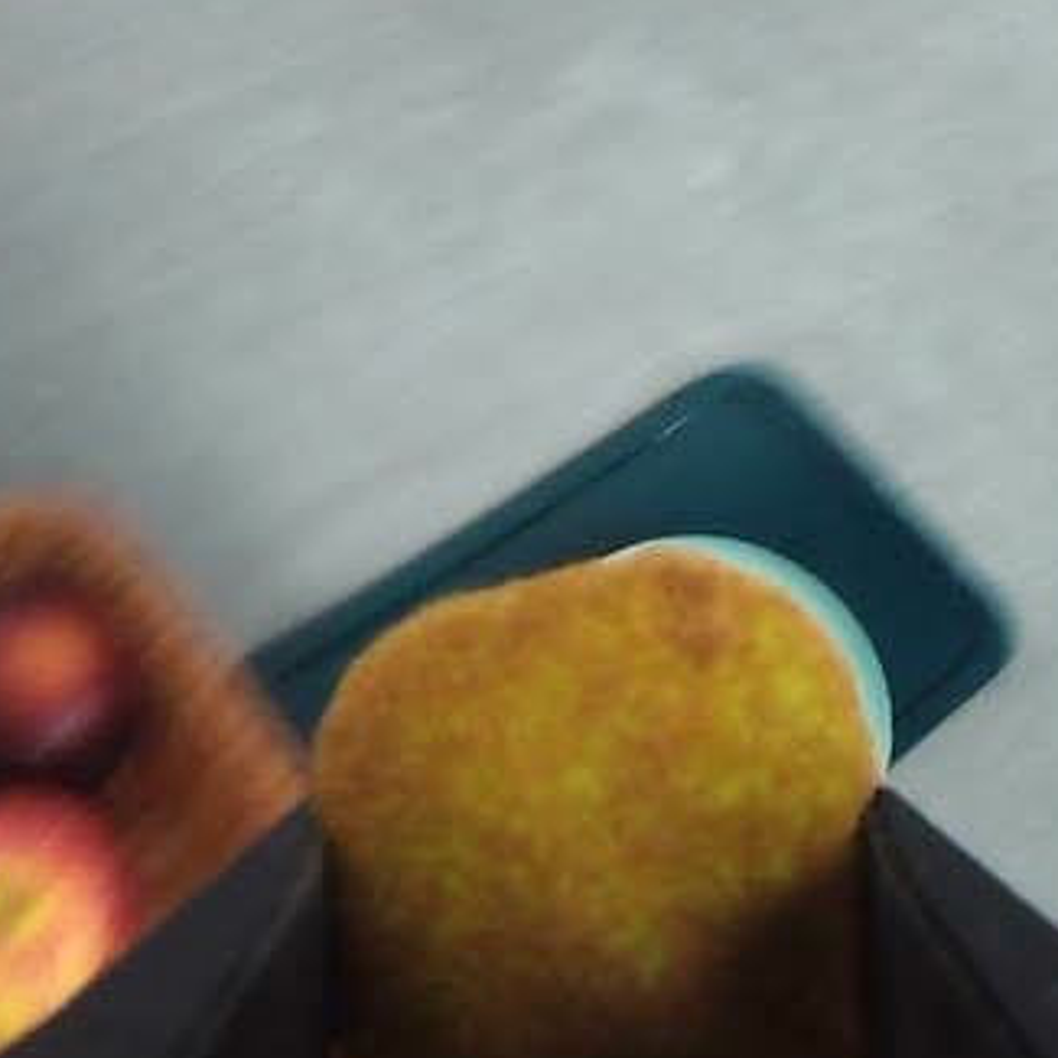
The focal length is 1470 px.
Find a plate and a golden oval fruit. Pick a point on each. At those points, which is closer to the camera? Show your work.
Plate: pixel (844, 519), depth: about 58.1 cm
Golden oval fruit: pixel (600, 883), depth: about 10.6 cm
Depths: 10.6 < 58.1
Answer: golden oval fruit
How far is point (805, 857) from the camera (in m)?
0.110
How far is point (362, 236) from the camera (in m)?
0.612
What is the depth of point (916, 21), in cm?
73.1
